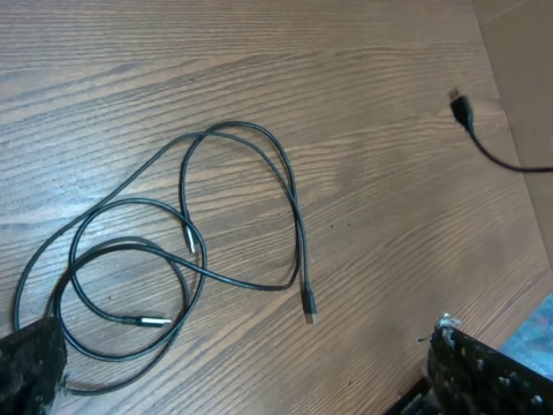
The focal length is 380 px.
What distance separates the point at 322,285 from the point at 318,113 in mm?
224

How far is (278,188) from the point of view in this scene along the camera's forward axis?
0.45m

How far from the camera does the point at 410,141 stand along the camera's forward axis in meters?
0.61

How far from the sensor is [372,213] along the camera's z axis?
53.9cm

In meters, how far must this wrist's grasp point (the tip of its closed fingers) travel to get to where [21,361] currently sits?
0.05

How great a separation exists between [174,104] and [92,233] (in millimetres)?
156

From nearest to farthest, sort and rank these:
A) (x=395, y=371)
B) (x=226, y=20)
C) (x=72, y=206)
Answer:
(x=72, y=206)
(x=226, y=20)
(x=395, y=371)

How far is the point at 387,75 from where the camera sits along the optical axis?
0.60m

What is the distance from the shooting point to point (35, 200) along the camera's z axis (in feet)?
0.98

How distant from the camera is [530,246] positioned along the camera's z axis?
80.3 centimetres

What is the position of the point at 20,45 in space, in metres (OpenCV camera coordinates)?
(-0.223, -0.141, 0.309)

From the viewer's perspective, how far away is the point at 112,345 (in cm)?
31.9

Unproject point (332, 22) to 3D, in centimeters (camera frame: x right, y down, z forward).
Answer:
(8.0, -26.9, 54.8)

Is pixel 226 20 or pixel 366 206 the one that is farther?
pixel 366 206

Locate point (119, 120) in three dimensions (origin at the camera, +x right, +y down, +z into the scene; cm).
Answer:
(-15.1, -8.4, 35.0)

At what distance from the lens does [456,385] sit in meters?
0.09

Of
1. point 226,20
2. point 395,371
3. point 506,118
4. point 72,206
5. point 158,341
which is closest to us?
point 72,206

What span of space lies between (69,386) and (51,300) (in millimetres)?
73

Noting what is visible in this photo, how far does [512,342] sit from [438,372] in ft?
3.53

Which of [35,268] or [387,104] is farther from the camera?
[387,104]

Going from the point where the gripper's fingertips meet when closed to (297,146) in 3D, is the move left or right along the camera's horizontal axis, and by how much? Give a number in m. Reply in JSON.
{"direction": "right", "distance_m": 0.033}

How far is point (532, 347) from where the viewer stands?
0.93 metres

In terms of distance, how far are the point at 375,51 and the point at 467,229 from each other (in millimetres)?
343

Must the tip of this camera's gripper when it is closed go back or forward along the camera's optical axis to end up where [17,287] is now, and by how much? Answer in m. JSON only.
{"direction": "forward", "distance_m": 0.189}

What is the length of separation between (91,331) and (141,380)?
0.07 meters

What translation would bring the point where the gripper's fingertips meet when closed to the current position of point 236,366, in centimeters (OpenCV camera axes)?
(-3.5, 13.1, 29.1)

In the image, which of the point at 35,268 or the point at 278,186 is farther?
the point at 278,186
